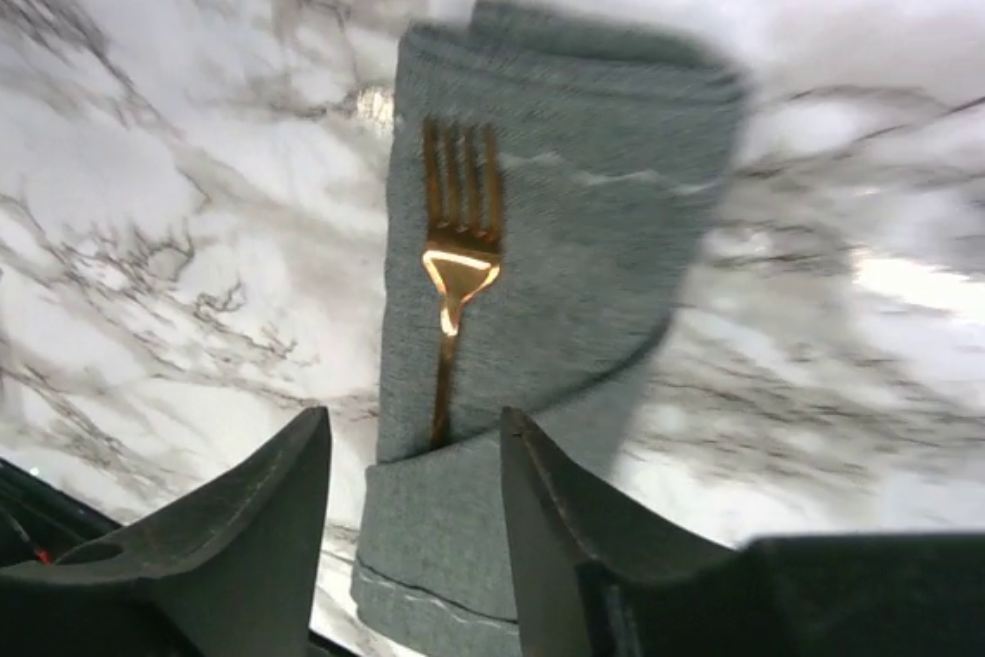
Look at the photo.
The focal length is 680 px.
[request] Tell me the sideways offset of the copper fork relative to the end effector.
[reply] 1.3 centimeters to the right
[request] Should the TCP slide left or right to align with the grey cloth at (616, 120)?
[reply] Right
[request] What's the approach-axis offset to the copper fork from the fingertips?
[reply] 6.6 centimeters
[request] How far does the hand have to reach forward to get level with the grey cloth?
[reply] 5.8 centimeters
